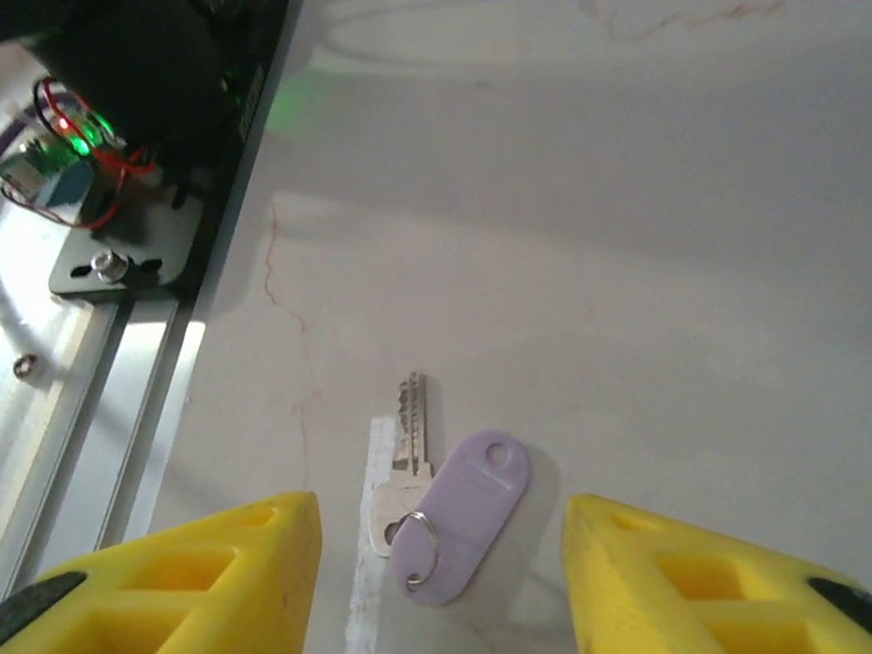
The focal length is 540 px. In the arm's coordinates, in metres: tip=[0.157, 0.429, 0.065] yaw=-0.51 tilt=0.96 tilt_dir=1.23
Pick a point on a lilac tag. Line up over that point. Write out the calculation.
Lilac tag: at (457, 511)
Where the gripper would land: (486, 545)
Offset right in the picture: about -0.008 m
Offset up in the picture: about 0.008 m
Picture right, in the arm's axes = (cos(yaw), sin(yaw)) = (cos(-0.51), sin(-0.51)) = (0.873, -0.488)
Picture up, in the arm's axes = (-sin(yaw), cos(yaw)) = (0.488, 0.873)
Move = offset right * picture right + offset up * picture up = -0.008 * (0.873, -0.488) + 0.008 * (0.488, 0.873) = (-0.003, 0.011) m
Target = tip + move = (0.157, 0.429) + (-0.003, 0.011) = (0.154, 0.440) m
Distance to move = sqrt((-0.003)^2 + 0.011^2) = 0.011 m
Lined up already (within 0.02 m)? 0.011 < 0.02, so yes
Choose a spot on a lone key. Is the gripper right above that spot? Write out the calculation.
Lone key: at (397, 510)
Where the gripper would land: (486, 545)
Offset right in the picture: about -0.026 m
Offset up in the picture: about 0.010 m
Picture right, in the arm's axes = (cos(yaw), sin(yaw)) = (cos(-0.51), sin(-0.51)) = (0.873, -0.488)
Picture up, in the arm's axes = (-sin(yaw), cos(yaw)) = (0.488, 0.873)
Move = offset right * picture right + offset up * picture up = -0.026 * (0.873, -0.488) + 0.010 * (0.488, 0.873) = (-0.018, 0.021) m
Target = tip + move = (0.157, 0.429) + (-0.018, 0.021) = (0.139, 0.450) m
Distance to move = sqrt((-0.018)^2 + 0.021^2) = 0.028 m
Lined up (within 0.02 m)? 0.028 >= 0.02, so no
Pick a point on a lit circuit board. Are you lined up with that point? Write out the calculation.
Lit circuit board: at (70, 132)
Where the gripper would land: (486, 545)
Offset right in the picture: about -0.189 m
Offset up in the picture: about 0.180 m
Picture right, in the arm's axes = (cos(yaw), sin(yaw)) = (cos(-0.51), sin(-0.51)) = (0.873, -0.488)
Picture up, in the arm's axes = (-sin(yaw), cos(yaw)) = (0.488, 0.873)
Move = offset right * picture right + offset up * picture up = -0.189 * (0.873, -0.488) + 0.180 * (0.488, 0.873) = (-0.077, 0.249) m
Target = tip + move = (0.157, 0.429) + (-0.077, 0.249) = (0.080, 0.678) m
Distance to move = sqrt((-0.077)^2 + 0.249^2) = 0.261 m
Lined up (within 0.02 m)? 0.261 >= 0.02, so no
